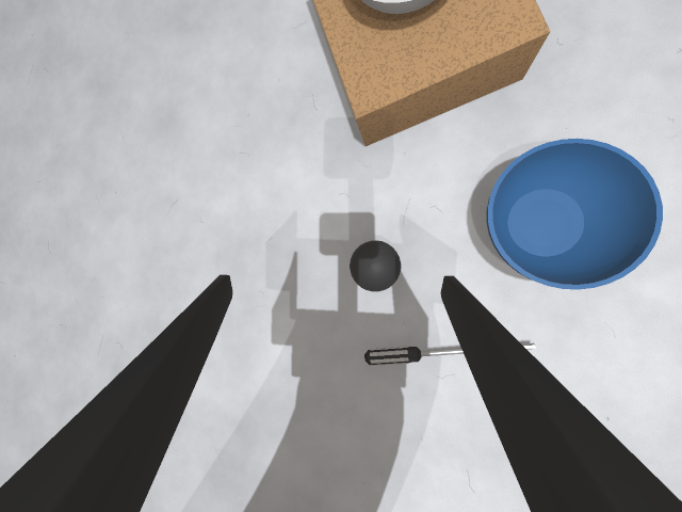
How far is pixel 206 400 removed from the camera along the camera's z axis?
282 mm

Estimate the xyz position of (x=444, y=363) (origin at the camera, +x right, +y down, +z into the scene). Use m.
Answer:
(0.082, 0.085, 0.236)

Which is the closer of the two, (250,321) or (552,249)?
(552,249)

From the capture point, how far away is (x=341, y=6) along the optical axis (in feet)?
0.723

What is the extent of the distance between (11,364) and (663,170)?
2.112 ft

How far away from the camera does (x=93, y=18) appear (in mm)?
342

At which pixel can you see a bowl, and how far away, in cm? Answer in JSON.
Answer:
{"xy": [574, 213], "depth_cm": 21.8}

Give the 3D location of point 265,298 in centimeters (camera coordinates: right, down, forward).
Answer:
(-6.9, 3.9, 27.4)

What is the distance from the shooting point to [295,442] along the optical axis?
10.23 inches

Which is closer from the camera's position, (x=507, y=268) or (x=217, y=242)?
(x=507, y=268)

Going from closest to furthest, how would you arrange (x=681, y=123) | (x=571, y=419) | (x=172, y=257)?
(x=571, y=419)
(x=681, y=123)
(x=172, y=257)

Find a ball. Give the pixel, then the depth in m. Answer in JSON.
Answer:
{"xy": [375, 266], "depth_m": 0.213}

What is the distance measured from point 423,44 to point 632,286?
22.4 centimetres

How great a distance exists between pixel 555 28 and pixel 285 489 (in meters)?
0.436

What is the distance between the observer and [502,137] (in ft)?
0.774

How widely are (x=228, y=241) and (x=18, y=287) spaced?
27.5 cm

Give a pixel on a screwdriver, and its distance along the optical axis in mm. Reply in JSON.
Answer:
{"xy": [409, 354], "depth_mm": 231}

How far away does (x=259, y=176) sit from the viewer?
0.283 meters

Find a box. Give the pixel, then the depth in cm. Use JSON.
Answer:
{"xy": [427, 57], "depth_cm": 20.4}

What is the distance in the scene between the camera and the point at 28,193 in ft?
1.148

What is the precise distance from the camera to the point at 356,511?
24.5cm
